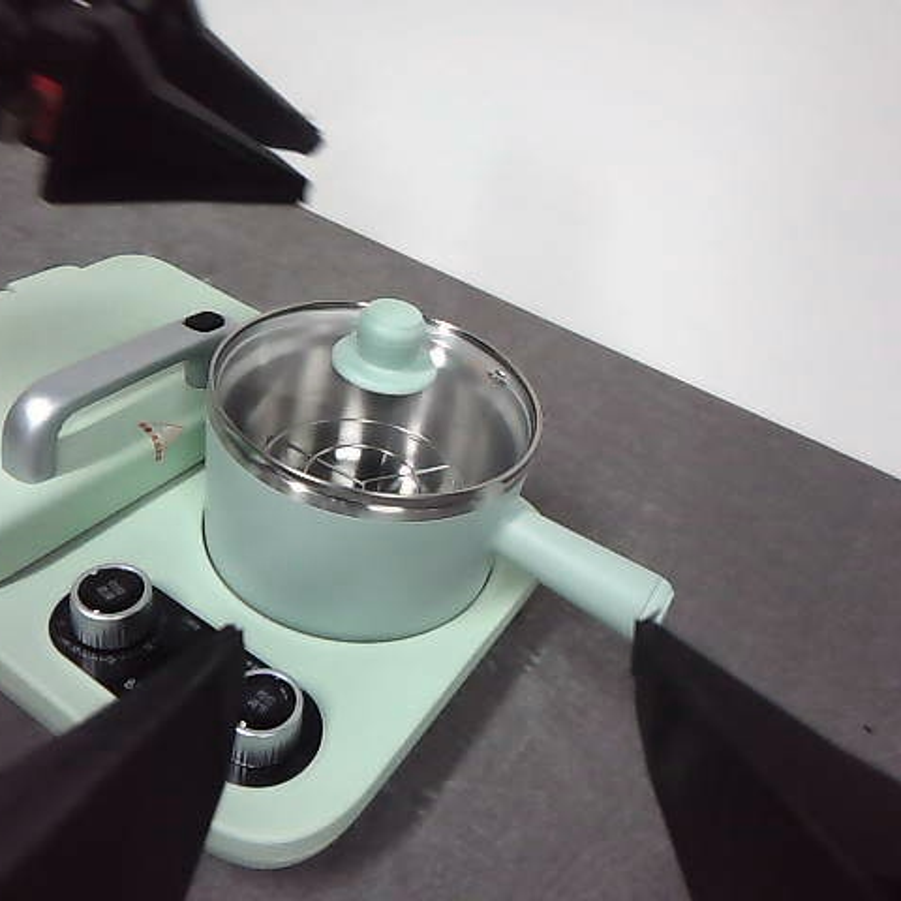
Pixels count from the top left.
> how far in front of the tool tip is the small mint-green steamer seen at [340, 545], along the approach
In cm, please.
About 21.2 centimetres.
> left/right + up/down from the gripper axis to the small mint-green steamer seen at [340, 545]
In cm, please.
Left: 4.1 centimetres, then down: 9.5 centimetres.
